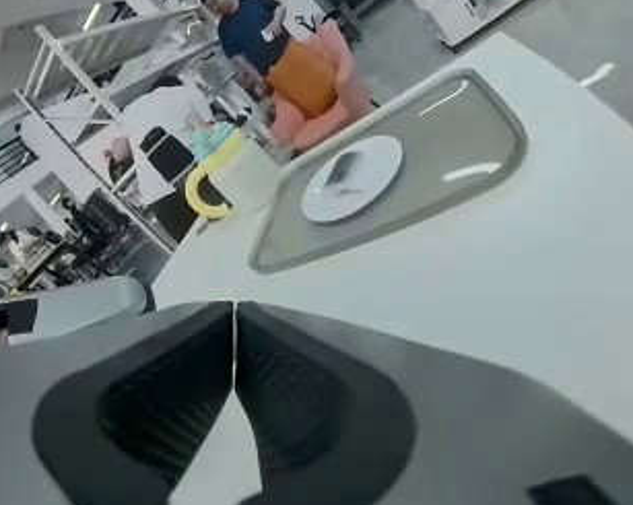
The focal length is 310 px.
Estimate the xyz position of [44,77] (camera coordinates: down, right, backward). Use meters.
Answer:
(-0.940, -1.585, -1.185)

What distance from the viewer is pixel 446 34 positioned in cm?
202.4

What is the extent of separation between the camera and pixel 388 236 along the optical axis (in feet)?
1.110

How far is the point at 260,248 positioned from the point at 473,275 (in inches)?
12.91

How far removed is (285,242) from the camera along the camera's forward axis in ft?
1.526

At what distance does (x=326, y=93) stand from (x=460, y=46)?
52.73 inches

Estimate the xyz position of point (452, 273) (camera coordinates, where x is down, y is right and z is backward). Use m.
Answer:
(0.020, 0.109, -0.260)

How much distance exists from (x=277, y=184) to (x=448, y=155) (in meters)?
0.365

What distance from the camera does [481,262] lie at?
24.7 centimetres

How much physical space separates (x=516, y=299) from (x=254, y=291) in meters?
0.308

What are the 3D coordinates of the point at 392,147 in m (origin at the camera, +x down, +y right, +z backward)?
(-0.144, 0.113, -0.435)

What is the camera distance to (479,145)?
31.7 cm

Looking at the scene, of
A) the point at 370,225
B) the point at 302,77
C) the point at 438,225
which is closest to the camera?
the point at 438,225

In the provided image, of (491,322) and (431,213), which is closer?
(491,322)

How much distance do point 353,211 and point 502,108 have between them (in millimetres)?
217

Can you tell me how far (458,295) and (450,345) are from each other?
0.039 metres

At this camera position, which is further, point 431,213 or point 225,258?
point 225,258

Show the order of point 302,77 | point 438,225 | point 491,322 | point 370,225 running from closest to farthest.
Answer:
1. point 491,322
2. point 438,225
3. point 370,225
4. point 302,77

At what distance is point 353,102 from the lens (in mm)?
1722

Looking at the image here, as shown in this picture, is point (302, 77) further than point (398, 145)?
Yes

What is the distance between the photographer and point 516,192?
0.839 feet

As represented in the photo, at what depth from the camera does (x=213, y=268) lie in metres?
0.569

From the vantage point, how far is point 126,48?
6.002ft
